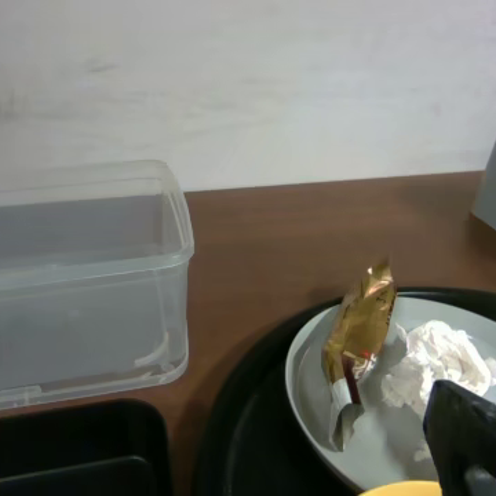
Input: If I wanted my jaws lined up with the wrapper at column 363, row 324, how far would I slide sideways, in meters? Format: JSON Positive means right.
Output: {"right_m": 0.110}
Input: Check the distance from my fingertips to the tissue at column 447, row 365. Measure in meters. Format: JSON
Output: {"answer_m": 0.262}
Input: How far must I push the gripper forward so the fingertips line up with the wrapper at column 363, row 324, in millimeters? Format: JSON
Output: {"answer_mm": 195}
